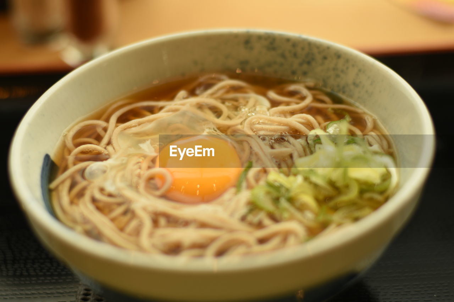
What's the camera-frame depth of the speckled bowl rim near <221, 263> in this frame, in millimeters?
244

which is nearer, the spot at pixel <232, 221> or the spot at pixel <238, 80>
spot at pixel <232, 221>

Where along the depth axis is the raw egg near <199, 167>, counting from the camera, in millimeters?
343

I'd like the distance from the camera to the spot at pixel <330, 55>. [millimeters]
362

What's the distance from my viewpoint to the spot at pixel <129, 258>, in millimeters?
246

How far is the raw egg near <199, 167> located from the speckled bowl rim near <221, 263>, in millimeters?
106

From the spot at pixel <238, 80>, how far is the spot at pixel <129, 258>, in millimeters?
180

